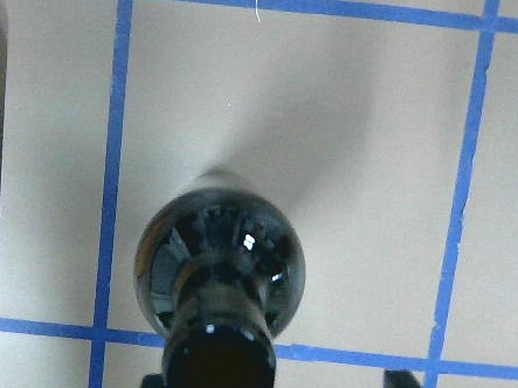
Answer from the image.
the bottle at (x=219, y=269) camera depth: 19.0 cm
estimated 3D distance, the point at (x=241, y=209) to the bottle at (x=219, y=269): 3.8 cm
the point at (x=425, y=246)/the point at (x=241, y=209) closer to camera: the point at (x=241, y=209)
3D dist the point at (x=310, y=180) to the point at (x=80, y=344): 20.4 cm
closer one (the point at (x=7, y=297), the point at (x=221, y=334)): the point at (x=221, y=334)
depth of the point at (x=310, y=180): 37.6 cm
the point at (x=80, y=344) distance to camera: 38.7 cm
